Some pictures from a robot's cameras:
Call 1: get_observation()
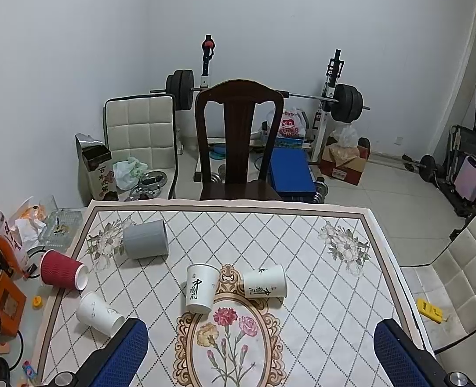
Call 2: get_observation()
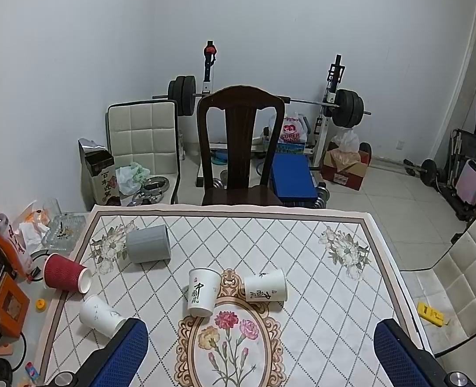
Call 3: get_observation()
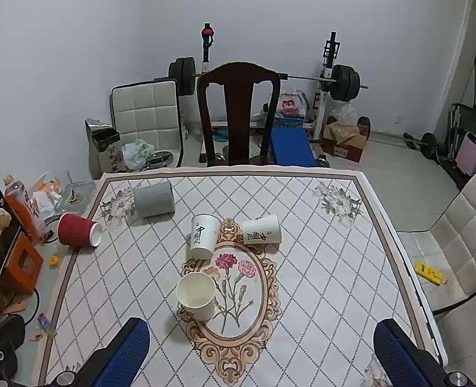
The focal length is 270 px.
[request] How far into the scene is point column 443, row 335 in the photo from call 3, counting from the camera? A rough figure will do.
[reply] 101 centimeters.
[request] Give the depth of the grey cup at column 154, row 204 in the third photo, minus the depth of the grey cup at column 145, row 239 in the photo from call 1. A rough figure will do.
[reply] 9 centimeters.
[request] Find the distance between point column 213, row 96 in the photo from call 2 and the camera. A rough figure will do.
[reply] 125 centimeters.
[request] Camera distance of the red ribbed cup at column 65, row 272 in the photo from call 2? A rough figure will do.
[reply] 53 centimeters.
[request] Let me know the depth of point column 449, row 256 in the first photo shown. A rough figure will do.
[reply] 92 centimeters.
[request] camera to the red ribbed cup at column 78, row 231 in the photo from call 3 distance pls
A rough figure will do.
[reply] 61 centimeters.
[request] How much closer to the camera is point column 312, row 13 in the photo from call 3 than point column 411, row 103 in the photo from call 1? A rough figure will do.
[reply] 37 centimeters.
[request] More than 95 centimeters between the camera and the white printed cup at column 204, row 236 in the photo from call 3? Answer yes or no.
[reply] No.
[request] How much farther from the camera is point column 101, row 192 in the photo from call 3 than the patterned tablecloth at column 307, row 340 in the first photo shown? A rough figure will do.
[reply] 34 centimeters.
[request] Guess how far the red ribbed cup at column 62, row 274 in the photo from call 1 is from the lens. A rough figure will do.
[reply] 51 centimeters.
